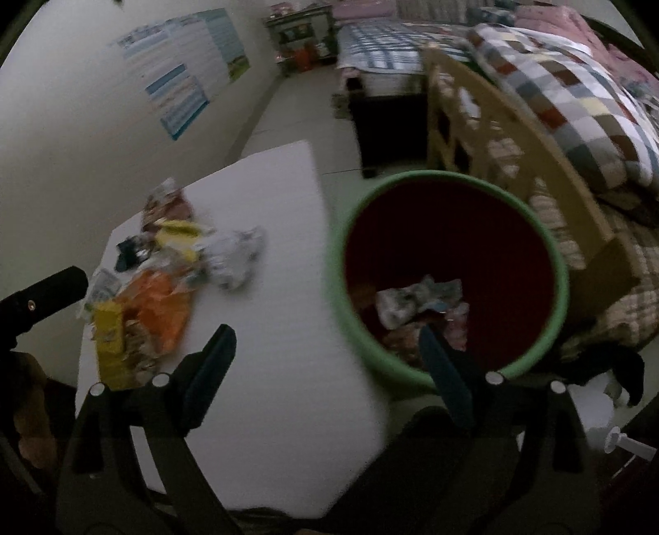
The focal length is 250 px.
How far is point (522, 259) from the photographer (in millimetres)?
241

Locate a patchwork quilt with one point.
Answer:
[577, 95]

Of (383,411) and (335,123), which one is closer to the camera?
(383,411)

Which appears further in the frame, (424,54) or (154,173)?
(154,173)

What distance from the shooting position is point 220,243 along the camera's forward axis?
25.6 cm

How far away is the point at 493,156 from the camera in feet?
1.214

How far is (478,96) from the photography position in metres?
0.340

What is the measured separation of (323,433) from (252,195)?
0.337 meters

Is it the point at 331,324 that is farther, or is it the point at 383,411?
the point at 331,324

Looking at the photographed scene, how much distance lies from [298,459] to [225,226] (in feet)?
1.043

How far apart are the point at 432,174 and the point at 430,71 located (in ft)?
1.923

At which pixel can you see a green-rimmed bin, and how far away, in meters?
[449, 177], 0.270 meters

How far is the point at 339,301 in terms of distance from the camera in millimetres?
216

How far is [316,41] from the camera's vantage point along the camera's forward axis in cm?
203.5

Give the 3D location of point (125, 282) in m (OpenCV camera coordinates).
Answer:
(-0.374, 0.046, 0.358)

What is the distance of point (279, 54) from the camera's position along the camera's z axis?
2013 millimetres

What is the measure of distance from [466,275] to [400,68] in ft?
2.184

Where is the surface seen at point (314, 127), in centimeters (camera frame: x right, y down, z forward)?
(-8.2, -76.0, 134.6)

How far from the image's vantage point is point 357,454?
16.8 centimetres
